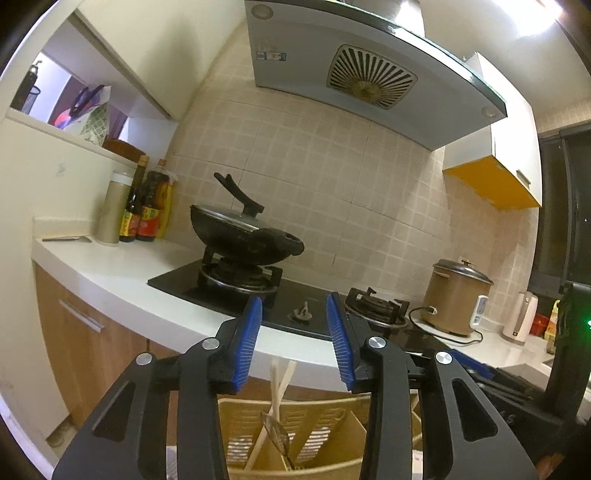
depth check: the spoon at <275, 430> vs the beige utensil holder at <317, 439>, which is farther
beige utensil holder
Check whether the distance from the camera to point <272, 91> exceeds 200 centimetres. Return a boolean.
False
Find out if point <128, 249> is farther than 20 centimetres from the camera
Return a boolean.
True
